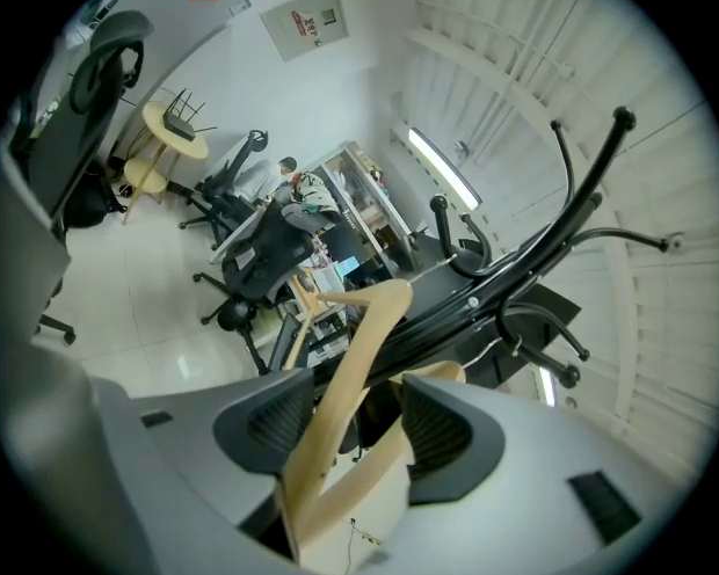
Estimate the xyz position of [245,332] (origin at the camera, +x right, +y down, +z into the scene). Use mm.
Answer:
(-942, 373, 1275)

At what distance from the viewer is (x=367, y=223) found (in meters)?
2.396

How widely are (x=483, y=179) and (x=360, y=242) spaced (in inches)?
65.50

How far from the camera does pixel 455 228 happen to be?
2.502m

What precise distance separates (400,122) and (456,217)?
176.3cm

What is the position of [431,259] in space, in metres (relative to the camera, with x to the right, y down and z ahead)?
(0.373, -0.146, 0.855)

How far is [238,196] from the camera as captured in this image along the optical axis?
1254 mm

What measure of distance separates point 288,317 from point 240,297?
49.3cm

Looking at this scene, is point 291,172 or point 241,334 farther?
point 291,172

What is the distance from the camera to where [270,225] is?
3.297 ft

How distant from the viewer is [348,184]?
2558 millimetres

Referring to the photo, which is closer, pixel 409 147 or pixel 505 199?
pixel 505 199

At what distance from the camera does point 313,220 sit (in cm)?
88.0

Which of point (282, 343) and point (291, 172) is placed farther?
point (291, 172)

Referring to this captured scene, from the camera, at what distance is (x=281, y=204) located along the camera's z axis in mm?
844

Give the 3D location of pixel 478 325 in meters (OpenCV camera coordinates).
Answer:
(0.136, 0.044, 0.176)

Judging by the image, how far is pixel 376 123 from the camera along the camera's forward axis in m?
1.971

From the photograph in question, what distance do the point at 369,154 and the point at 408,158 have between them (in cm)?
68.1

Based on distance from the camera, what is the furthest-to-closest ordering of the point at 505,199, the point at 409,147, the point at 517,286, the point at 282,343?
the point at 409,147 > the point at 505,199 > the point at 282,343 > the point at 517,286

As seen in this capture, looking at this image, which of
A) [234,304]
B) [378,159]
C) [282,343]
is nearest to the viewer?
[282,343]

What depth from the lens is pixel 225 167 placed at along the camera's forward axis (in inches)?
43.75

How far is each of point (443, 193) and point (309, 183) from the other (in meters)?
2.517

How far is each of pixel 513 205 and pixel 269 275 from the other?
2413 mm
